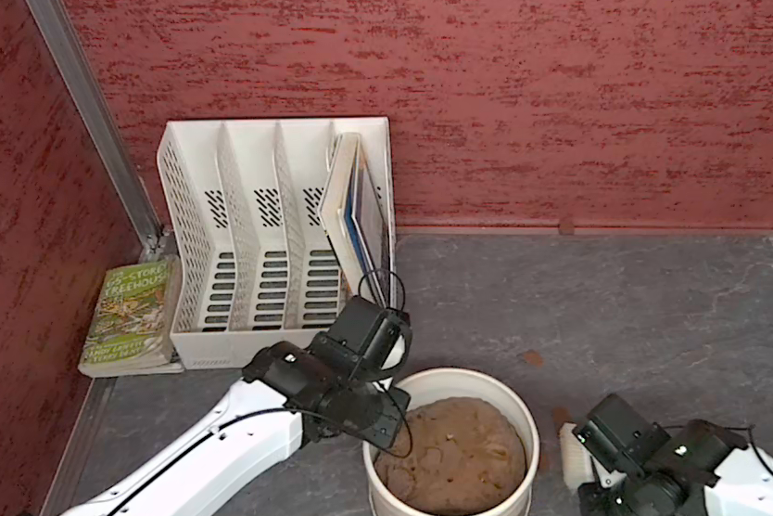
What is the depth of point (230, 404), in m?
0.534
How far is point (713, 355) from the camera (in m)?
1.069
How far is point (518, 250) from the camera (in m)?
1.216
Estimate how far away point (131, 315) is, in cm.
106.3
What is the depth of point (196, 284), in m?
1.101
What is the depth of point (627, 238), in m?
1.237
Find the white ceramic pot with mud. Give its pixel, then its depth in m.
(451, 486), 0.808 m
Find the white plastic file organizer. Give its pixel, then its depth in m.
(251, 264), 1.176 m
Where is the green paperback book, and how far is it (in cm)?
(132, 331), 104.4 cm
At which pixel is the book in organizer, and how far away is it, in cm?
(354, 216), 91.0 cm
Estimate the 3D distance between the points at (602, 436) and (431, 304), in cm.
50.7
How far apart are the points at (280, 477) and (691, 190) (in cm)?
84.7
